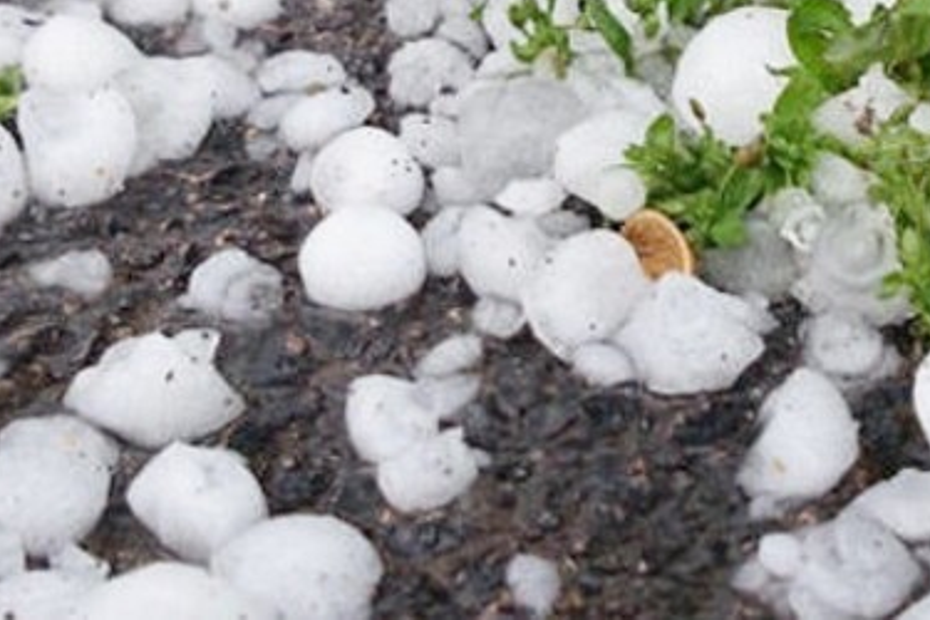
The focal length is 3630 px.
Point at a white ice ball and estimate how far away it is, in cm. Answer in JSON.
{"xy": [157, 390], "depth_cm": 39.2}
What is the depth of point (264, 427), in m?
0.394
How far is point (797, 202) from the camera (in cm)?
40.5
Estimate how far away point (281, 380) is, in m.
0.400
